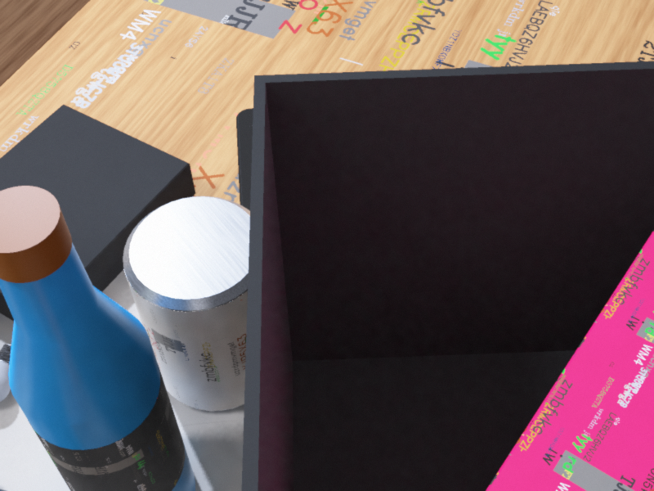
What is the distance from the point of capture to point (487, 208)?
1.397ft

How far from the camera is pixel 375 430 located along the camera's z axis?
0.500m

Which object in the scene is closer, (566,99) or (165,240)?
(566,99)

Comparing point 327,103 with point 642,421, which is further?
point 327,103

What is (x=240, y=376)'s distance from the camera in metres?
0.488

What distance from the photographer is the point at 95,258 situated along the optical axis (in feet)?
1.790

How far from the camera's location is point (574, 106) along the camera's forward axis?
0.376 meters

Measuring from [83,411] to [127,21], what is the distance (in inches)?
18.51

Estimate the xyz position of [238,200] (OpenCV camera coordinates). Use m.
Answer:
(-0.062, -0.032, 0.617)

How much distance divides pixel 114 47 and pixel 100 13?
0.158 feet

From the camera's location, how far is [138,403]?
1.221ft

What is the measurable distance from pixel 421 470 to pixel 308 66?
349 millimetres

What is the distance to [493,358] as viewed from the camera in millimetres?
528

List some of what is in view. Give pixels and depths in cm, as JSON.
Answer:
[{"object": "bottle", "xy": [82, 361], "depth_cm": 34.3}, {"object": "can", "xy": [194, 296], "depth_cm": 42.9}]

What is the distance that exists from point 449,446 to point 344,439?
58mm

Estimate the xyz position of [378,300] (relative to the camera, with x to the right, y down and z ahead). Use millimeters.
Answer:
(28, 30, 484)

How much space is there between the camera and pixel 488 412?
0.506 m

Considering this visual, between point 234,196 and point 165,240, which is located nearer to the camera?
point 165,240
